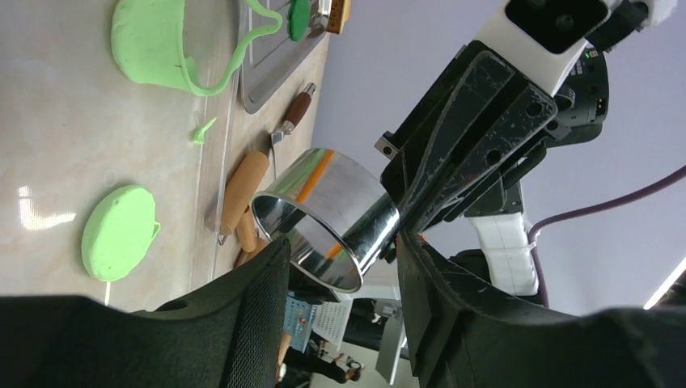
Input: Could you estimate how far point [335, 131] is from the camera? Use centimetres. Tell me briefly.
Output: Measured from the camera, point [335, 131] is 85.2 cm away.
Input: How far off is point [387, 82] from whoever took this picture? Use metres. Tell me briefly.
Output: In camera coordinates, point [387, 82] has a depth of 0.782 m.
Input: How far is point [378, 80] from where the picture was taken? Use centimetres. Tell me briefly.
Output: Point [378, 80] lies at roughly 78.3 cm from the camera.
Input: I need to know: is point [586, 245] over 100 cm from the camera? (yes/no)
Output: No
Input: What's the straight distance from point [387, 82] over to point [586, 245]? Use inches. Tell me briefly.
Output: Straight-line distance, point [387, 82] to point [586, 245]: 23.3 in.
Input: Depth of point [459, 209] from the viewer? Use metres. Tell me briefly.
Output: The z-distance from the camera to point [459, 209] is 0.237 m.
